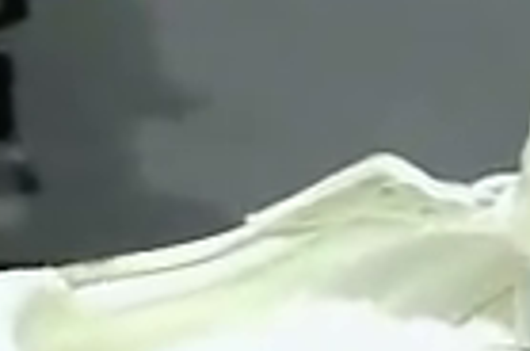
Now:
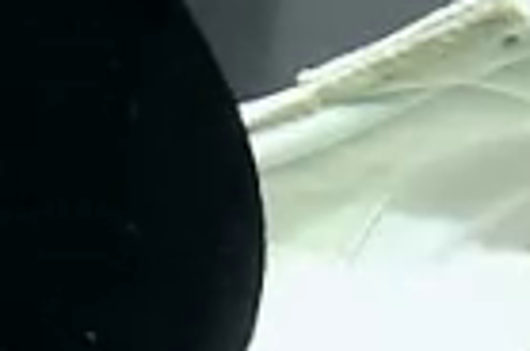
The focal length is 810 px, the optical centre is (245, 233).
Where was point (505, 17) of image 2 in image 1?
[381, 177]
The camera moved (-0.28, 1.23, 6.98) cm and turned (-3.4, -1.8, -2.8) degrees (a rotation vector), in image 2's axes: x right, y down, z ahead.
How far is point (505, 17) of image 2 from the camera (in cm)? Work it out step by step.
Same point in image 1: (381, 177)
Lens distortion: too large to triangulate
Depth: about 12.5 cm
